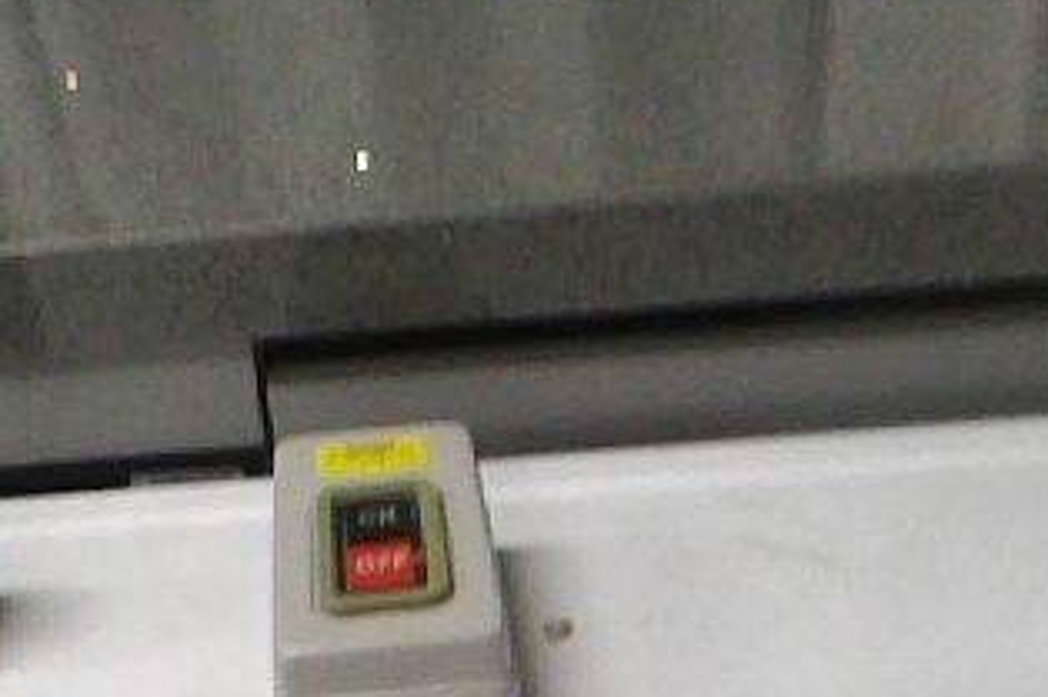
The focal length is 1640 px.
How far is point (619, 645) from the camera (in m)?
0.457
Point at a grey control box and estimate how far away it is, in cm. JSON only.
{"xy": [385, 585], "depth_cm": 40.6}
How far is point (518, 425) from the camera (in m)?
0.547
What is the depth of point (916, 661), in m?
0.438
